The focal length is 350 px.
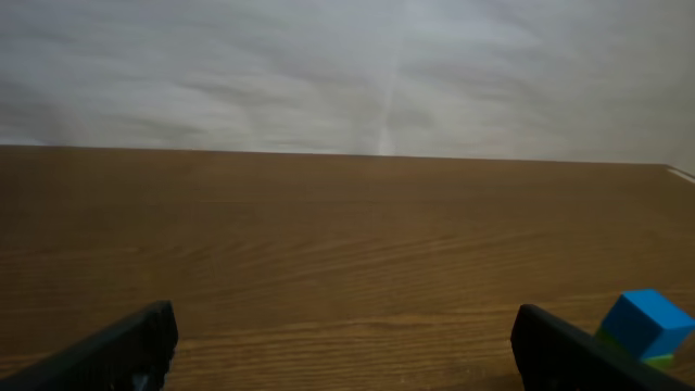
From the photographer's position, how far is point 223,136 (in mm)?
605

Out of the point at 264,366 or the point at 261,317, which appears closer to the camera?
the point at 264,366

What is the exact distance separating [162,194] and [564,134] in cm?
79.3

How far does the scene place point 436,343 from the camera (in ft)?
1.03

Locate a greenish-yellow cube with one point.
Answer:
[660, 363]

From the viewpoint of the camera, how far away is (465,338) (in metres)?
0.32

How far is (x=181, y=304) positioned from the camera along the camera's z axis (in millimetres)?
314

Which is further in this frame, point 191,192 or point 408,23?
point 408,23

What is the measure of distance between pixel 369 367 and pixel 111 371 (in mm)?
245

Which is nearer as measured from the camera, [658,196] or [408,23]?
[408,23]

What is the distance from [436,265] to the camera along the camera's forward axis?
1.353 ft

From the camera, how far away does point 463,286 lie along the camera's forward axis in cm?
38.7

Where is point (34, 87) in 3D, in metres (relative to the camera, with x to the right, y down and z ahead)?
(-0.441, -0.157, 0.503)

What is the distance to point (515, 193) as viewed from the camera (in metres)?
0.61

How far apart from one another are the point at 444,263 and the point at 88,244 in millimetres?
393

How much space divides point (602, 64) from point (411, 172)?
451 millimetres

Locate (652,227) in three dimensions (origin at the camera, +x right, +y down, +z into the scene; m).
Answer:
(0.515, 0.052, 0.574)

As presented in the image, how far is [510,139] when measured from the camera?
737 mm
